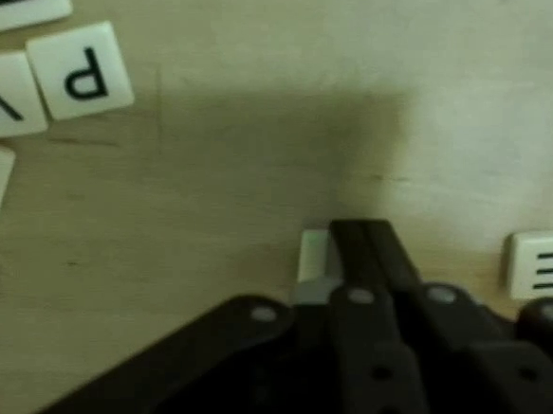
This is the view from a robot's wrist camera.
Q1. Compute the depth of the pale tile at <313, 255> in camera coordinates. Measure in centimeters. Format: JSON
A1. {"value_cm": 17.8}

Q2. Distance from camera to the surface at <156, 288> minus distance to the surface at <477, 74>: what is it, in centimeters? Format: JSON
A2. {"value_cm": 2.7}

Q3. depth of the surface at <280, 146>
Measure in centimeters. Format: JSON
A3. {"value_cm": 16.2}

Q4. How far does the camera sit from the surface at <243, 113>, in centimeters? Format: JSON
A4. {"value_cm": 15.7}

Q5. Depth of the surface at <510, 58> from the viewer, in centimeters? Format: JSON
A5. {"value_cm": 15.4}

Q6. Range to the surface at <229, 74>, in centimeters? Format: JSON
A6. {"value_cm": 15.2}

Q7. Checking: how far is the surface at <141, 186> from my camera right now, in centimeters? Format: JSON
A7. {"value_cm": 16.5}

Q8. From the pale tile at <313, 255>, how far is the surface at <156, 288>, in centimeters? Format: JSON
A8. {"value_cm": 4.2}

